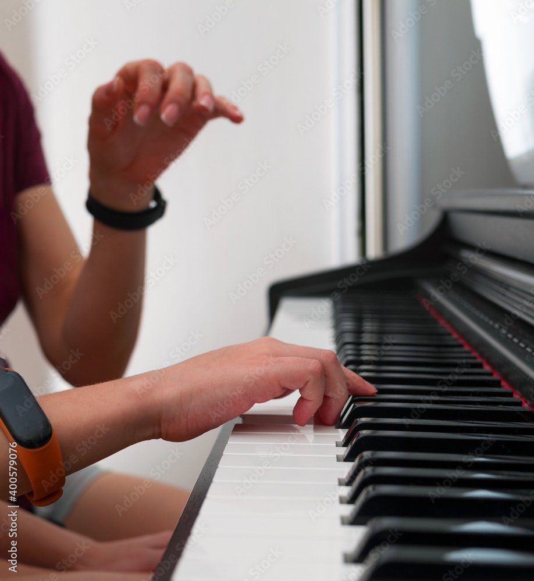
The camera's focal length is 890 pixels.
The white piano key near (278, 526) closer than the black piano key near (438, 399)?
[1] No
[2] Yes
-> 2
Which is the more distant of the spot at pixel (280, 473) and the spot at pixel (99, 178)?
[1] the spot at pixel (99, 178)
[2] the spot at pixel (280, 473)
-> 1
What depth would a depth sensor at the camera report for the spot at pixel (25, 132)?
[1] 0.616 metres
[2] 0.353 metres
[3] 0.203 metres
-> 1
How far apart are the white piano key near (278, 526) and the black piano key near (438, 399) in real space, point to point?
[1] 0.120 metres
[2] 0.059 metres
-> 1
